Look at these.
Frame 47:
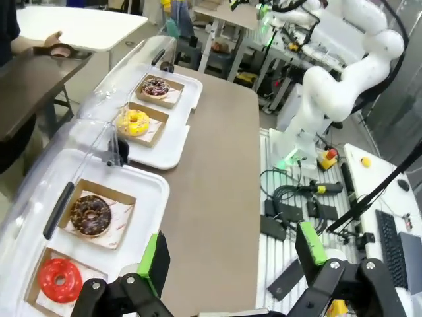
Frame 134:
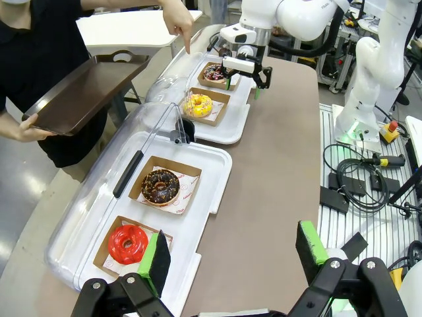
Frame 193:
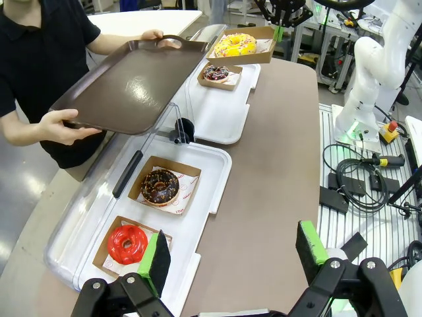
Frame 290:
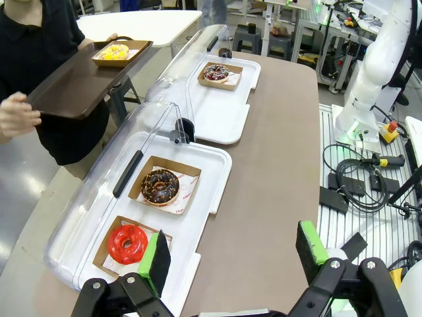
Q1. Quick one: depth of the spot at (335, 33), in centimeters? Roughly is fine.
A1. 168

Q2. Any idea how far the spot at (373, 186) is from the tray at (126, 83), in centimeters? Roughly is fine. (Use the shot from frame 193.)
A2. 87

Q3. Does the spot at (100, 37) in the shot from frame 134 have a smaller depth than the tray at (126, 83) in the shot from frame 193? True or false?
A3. False

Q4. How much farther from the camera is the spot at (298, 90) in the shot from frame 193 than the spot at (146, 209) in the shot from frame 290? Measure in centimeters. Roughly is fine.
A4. 29

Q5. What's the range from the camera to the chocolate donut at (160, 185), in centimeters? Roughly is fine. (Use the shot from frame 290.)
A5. 56

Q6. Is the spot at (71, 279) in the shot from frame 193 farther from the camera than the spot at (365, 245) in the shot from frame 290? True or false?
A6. False

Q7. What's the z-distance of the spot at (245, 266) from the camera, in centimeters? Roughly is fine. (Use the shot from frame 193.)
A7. 47

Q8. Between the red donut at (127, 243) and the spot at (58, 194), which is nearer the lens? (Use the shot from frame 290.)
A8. red donut at (127, 243)

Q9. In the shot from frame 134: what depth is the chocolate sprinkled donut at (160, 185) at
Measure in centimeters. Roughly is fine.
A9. 56

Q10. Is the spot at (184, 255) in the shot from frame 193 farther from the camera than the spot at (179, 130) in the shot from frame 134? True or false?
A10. False

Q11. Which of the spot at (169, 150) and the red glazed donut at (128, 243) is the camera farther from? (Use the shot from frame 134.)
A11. spot at (169, 150)

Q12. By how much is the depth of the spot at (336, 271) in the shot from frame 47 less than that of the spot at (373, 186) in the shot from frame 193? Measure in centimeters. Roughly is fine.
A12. 64

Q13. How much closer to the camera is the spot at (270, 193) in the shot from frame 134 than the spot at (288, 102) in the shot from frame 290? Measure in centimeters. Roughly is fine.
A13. 21

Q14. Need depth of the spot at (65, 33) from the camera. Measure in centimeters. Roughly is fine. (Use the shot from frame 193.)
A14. 49

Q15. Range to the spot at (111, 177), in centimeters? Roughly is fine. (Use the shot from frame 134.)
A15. 39

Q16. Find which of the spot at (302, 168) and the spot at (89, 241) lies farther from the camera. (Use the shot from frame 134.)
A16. spot at (302, 168)

